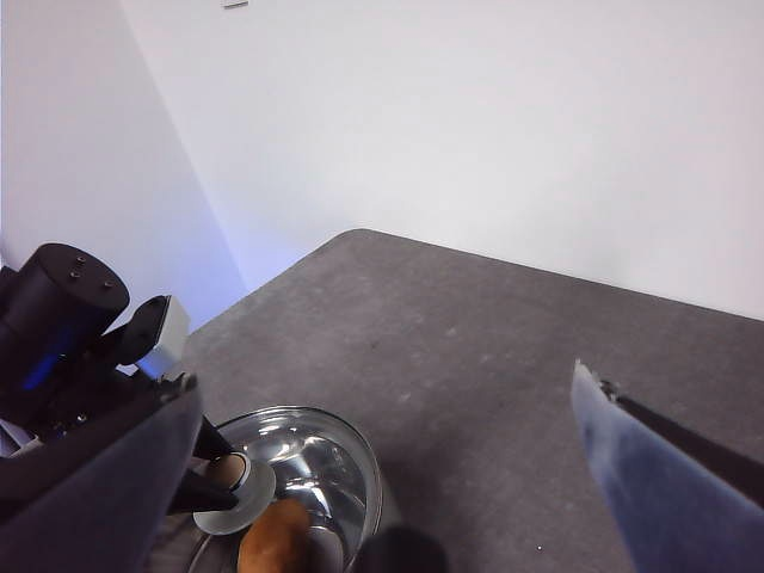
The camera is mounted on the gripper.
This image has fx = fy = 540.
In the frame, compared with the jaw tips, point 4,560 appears lower.
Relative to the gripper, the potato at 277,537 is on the left.
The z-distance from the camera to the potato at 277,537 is 47.9 centimetres.
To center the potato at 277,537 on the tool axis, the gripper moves 10.0 centimetres left and 31.0 centimetres down.
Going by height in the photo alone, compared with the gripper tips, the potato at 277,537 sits lower.
